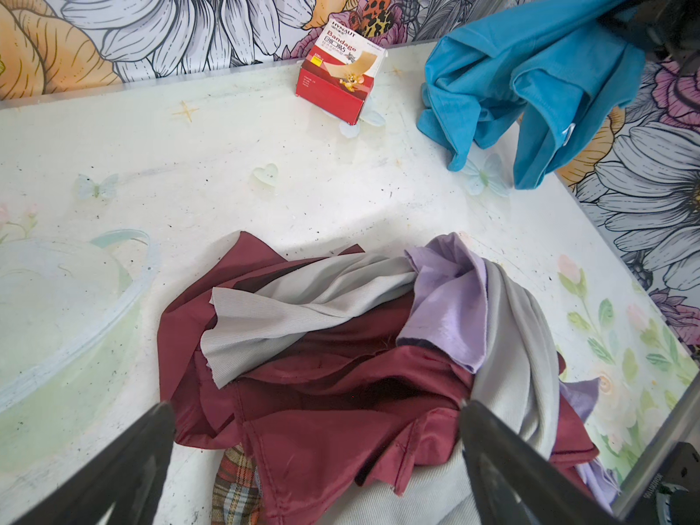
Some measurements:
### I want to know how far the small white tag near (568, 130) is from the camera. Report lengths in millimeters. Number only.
414

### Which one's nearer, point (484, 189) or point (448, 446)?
point (448, 446)

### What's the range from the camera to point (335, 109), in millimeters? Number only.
446

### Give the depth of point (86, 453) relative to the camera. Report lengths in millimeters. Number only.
236

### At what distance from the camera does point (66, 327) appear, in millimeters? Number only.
256

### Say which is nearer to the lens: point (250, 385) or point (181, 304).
point (250, 385)

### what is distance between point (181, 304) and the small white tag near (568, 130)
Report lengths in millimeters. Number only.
513

